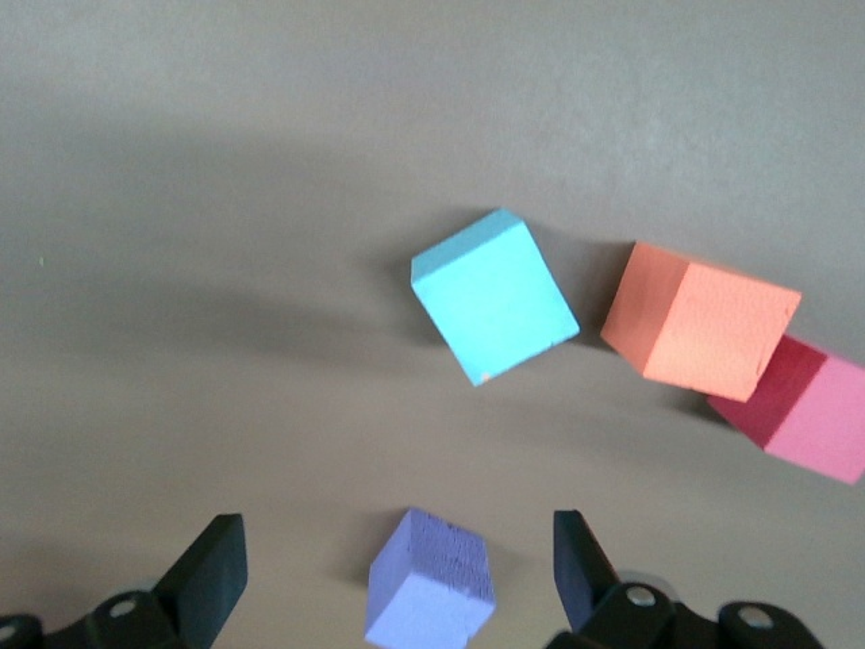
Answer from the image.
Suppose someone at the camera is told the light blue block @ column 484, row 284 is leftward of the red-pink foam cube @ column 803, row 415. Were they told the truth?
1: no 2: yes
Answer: 2
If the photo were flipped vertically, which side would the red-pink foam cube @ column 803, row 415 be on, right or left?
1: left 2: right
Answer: 2
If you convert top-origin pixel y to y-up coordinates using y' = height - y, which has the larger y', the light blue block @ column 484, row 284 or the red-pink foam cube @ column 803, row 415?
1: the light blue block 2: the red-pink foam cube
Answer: 1
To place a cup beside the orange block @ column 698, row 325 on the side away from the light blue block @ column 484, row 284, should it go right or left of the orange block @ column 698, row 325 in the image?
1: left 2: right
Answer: 2
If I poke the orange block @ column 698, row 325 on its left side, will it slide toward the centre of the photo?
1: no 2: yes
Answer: 1
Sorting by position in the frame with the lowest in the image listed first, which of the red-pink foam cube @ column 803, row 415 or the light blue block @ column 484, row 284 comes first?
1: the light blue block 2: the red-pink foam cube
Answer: 2
